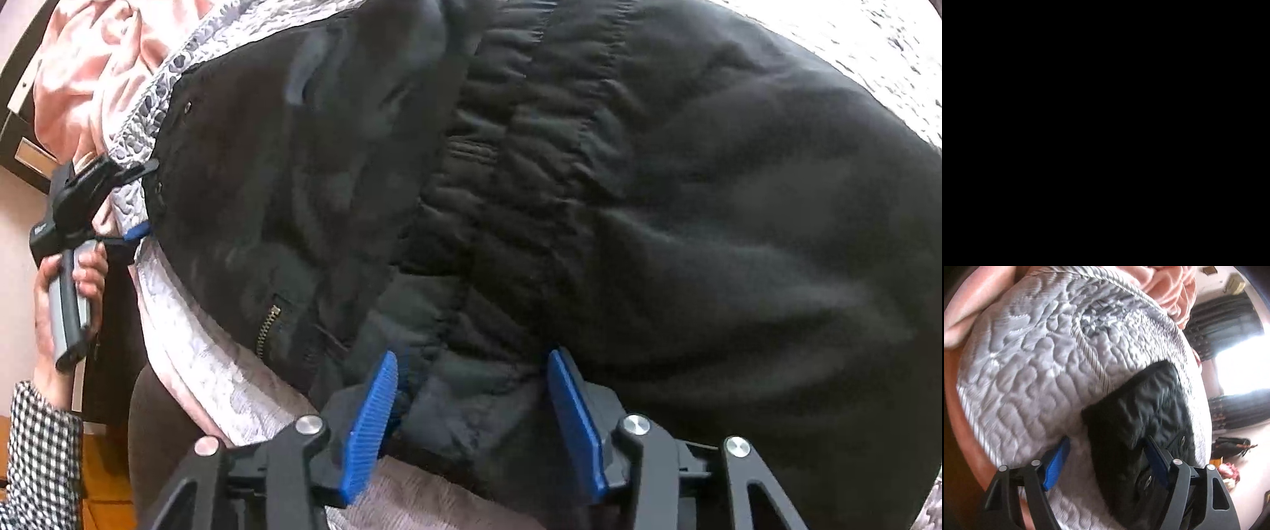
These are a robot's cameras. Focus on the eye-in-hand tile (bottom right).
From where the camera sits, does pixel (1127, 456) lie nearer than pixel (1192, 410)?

Yes.

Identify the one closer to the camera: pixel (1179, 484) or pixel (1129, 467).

Pixel (1179, 484).

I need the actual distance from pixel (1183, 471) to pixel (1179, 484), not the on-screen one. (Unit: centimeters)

~1.3 centimeters.

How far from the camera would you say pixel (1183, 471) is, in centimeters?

~6.3 centimeters.

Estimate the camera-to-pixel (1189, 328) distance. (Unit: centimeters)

~198.3 centimeters.

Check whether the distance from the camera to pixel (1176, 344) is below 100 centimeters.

Yes.

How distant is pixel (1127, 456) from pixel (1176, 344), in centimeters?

~54.4 centimeters.

